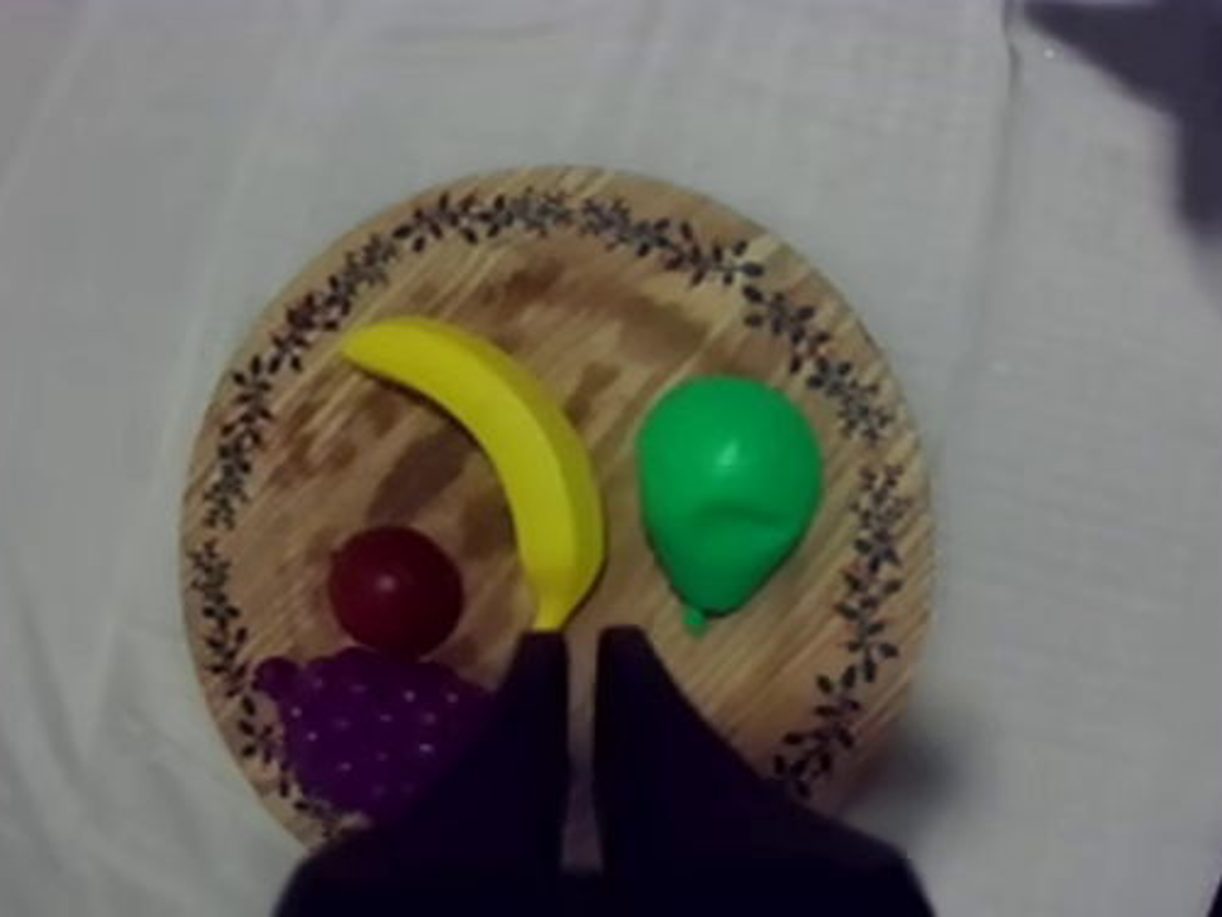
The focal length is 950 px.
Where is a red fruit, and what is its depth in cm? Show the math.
Position in the image: (398, 588)
Opposite edges: (336, 549), (449, 630)
Size in the image = √((449 - 336)² + (630 - 549)²) = 139 px
True size ≈ 5.5 cm
Depth = focal length × true size / size in the image = 950 × 5.5 / 139 = 37.6 cm
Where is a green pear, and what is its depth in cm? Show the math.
Position in the image: (725, 488)
Opposite edges: (681, 384), (773, 575)
Size in the image = √((773 - 681)² + (575 - 384)²) = 212 px
True size ≈ 7.5 cm
Depth = focal length × true size / size in the image = 950 × 7.5 / 212 = 33.6 cm
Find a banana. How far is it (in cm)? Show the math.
Position in the image: (506, 440)
Opposite edges: (406, 317), (594, 584)
Size in the image = √((594 - 406)² + (584 - 317)²) = 327 px
True size ≈ 13.3 cm
Depth = focal length × true size / size in the image = 950 × 13.3 / 327 = 38.6 cm
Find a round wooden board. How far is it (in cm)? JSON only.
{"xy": [542, 267], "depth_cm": 39.9}
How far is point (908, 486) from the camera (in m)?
0.341
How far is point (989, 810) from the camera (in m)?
0.326
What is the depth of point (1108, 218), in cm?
34.4
